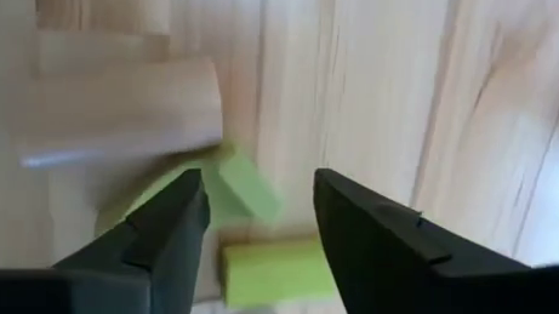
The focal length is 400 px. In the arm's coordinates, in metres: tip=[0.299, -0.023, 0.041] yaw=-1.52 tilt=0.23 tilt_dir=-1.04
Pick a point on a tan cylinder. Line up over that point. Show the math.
Tan cylinder: at (136, 110)
Spot straight below the gripper: (244, 154)
Gap right in the picture ≈ -0.035 m
Gap up in the picture ≈ 0.018 m
Picture right, in the arm's axes = (cos(yaw), sin(yaw)) = (cos(-1.52), sin(-1.52)) = (0.051, -0.999)
Picture up, in the arm's axes = (-sin(yaw), cos(yaw)) = (0.999, 0.051)
Move = gap right × picture right + gap up × picture up = -0.035 × (0.051, -0.999) + 0.018 × (0.999, 0.051) = (0.016, 0.036) m
Target = tip + move = (0.299, -0.023) + (0.016, 0.036) = (0.315, 0.013) m
Length of the move = √(0.016² + 0.036²) = 0.039 m
Already lined up (within 0.02 m)? 0.039 ≥ 0.02, so no
